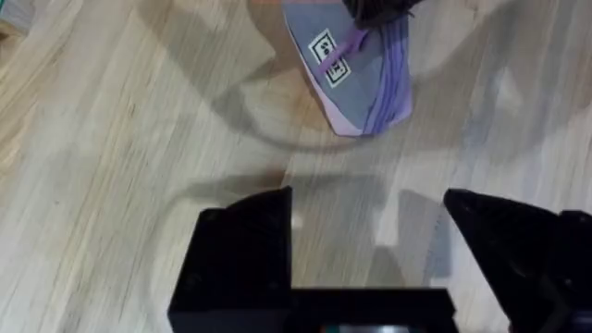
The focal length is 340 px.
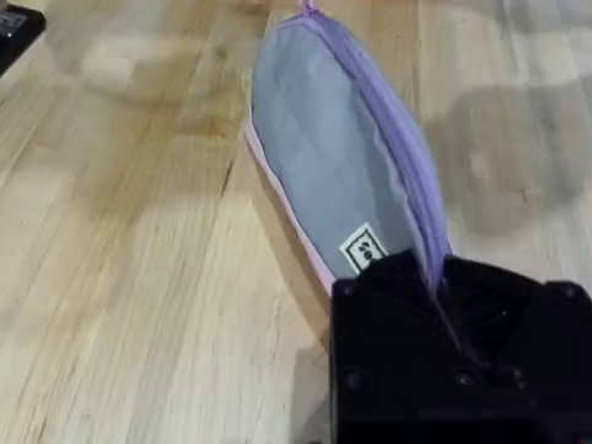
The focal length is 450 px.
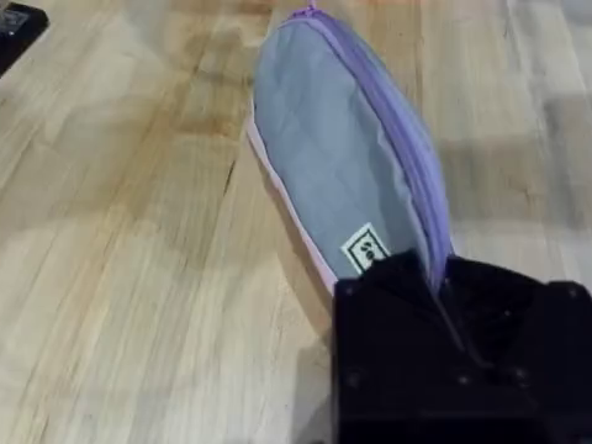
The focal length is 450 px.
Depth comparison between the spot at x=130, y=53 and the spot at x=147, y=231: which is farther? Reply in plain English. Of the spot at x=130, y=53 and the spot at x=147, y=231, the more remote from the camera is the spot at x=130, y=53.
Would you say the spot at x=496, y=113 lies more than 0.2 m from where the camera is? Yes.
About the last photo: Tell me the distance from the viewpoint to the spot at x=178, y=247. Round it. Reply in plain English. The camera's distance to the spot at x=178, y=247 comes out to 0.28 m.
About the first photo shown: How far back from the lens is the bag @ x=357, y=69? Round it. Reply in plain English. The camera's distance to the bag @ x=357, y=69 comes out to 0.24 m.
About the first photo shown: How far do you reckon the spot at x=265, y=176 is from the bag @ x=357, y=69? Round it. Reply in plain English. The bag @ x=357, y=69 lies at a distance from the spot at x=265, y=176 of about 0.12 m.
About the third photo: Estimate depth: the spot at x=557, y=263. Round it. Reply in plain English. The spot at x=557, y=263 appears at a camera distance of 0.29 m.
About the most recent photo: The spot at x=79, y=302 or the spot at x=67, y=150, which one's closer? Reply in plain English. The nearer to the camera, of the spot at x=67, y=150 and the spot at x=79, y=302, is the spot at x=79, y=302.
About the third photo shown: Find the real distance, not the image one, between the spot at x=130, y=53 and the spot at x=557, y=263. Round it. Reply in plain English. Measured in 3D, the distance from the spot at x=130, y=53 to the spot at x=557, y=263 is 0.35 m.
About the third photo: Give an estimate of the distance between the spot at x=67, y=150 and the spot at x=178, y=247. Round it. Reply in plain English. Straight-line distance, the spot at x=67, y=150 to the spot at x=178, y=247: 0.11 m.
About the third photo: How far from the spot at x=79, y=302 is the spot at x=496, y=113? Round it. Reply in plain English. Measured in 3D, the distance from the spot at x=496, y=113 to the spot at x=79, y=302 is 0.33 m.
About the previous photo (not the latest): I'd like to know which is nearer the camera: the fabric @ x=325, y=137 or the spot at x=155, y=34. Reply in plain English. Between the fabric @ x=325, y=137 and the spot at x=155, y=34, the lens is nearest to the fabric @ x=325, y=137.
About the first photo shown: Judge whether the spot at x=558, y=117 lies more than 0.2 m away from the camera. Yes.
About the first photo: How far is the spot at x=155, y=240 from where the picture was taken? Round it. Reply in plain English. Seen from the camera, the spot at x=155, y=240 lies at a depth of 0.29 m.
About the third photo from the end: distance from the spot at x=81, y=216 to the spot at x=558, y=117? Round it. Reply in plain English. As the crow flies, the spot at x=81, y=216 to the spot at x=558, y=117 is 0.43 m.
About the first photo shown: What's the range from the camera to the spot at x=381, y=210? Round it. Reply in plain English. In camera coordinates, the spot at x=381, y=210 has a depth of 0.29 m.
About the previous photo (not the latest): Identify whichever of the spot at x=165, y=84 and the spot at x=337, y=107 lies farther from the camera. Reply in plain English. Of the pair the spot at x=165, y=84 and the spot at x=337, y=107, the one farther out is the spot at x=165, y=84.
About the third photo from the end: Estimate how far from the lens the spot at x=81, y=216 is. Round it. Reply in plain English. The distance between the lens and the spot at x=81, y=216 is 0.29 m.
